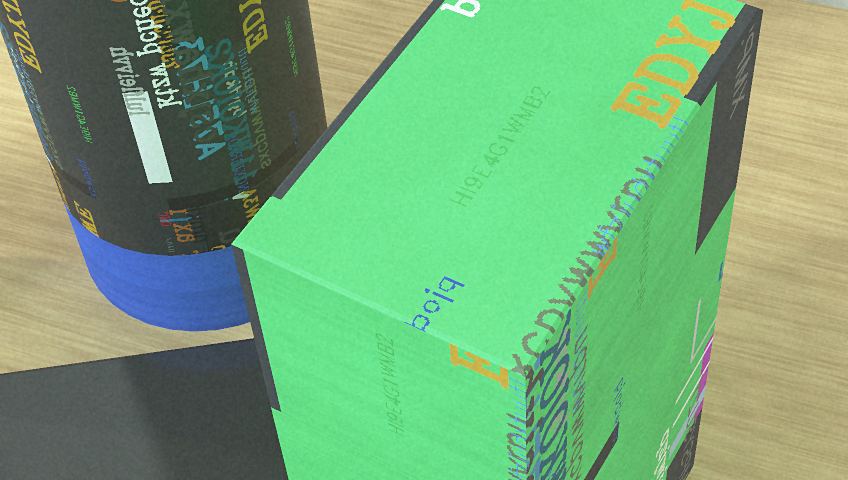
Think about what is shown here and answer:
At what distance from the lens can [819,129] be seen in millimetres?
548

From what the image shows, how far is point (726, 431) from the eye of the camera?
0.474 metres

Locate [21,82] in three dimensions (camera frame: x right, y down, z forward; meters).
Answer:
(-0.115, -0.045, 0.448)

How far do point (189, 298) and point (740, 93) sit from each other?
0.721ft

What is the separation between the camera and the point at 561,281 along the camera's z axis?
0.923ft

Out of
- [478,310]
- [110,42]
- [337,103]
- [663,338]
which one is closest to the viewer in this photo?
[478,310]

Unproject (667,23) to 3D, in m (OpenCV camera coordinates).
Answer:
(0.050, -0.044, 0.321)

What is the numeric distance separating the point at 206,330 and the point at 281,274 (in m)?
0.224

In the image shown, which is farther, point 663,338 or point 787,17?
point 787,17

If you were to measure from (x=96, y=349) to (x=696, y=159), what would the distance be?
0.824 feet

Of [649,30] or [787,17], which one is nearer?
[649,30]

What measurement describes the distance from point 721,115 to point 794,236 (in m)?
0.204

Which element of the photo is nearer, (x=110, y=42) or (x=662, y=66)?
(x=662, y=66)

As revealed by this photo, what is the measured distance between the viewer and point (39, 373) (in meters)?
0.491

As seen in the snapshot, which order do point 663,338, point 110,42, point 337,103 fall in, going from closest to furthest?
point 663,338
point 110,42
point 337,103

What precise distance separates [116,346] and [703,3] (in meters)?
0.255

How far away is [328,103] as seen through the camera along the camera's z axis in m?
0.569

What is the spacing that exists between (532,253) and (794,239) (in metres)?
0.254

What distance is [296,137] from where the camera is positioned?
468 millimetres

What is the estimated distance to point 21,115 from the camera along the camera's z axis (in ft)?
1.882

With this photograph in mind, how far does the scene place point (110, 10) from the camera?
0.398 meters

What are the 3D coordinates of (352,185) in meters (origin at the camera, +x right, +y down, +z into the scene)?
(-0.014, -0.010, 0.298)

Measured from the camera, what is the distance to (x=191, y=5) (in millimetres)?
403
